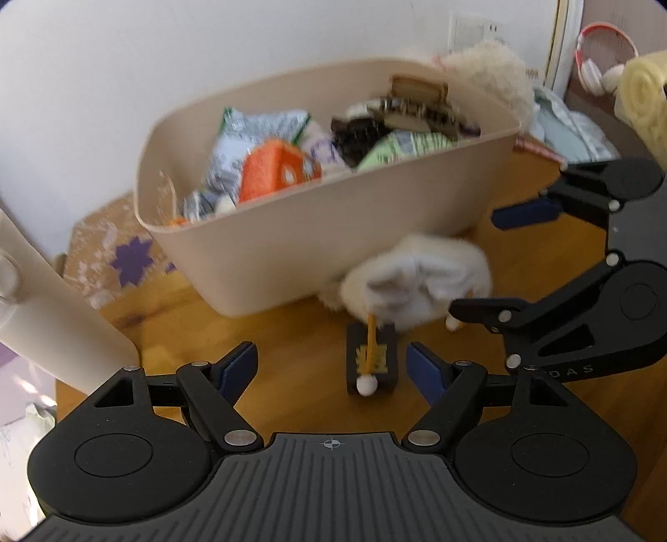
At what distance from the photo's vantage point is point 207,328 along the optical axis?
0.659 feet

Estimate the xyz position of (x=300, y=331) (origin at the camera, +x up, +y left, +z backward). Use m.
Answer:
(-0.045, 0.021, -0.201)

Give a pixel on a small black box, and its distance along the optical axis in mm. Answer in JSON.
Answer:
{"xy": [390, 360], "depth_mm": 170}

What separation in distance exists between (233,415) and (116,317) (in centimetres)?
22.4

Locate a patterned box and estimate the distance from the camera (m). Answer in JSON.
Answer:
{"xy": [117, 254], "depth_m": 0.246}

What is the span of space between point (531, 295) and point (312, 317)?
0.195 meters

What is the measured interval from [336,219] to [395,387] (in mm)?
121

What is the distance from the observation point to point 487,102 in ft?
0.637

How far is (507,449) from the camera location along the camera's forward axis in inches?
1.72

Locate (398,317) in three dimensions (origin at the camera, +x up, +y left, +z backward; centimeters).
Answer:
(-3.4, -5.2, -19.4)

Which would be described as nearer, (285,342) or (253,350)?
(253,350)

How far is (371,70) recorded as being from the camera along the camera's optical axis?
0.786 ft

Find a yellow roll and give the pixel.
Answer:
(642, 96)

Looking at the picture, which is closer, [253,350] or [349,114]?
[253,350]

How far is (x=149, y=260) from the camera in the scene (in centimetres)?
24.2

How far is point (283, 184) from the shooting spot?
17.3 centimetres

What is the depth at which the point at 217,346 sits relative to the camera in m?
0.193

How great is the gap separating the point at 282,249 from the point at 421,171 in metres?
0.096

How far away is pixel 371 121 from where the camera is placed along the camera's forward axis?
0.714 ft
